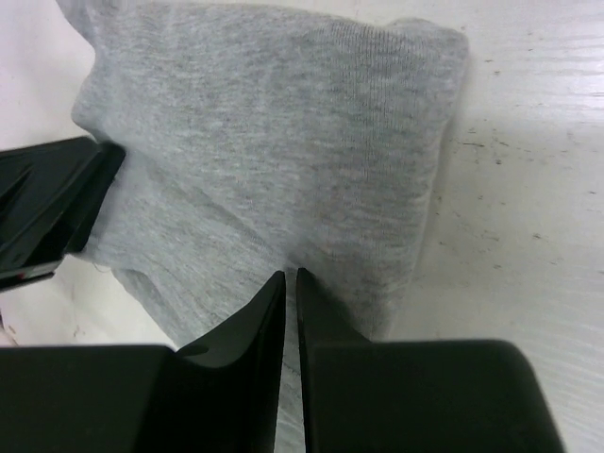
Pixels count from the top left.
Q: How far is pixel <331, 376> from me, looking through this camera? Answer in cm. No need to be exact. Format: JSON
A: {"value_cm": 3}
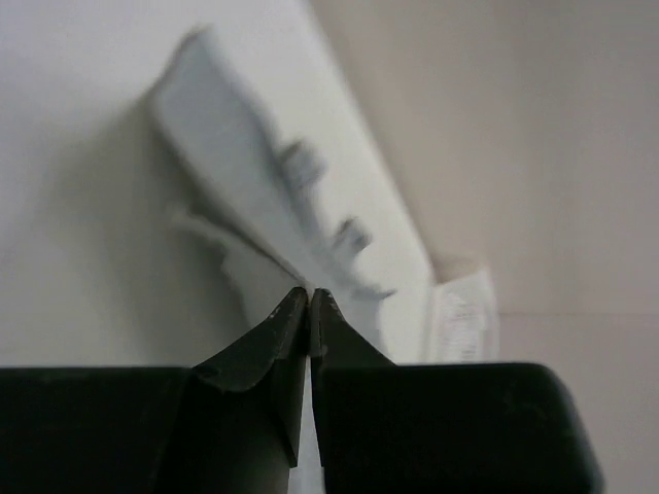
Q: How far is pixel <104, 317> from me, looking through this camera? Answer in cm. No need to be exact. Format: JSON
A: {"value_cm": 25}
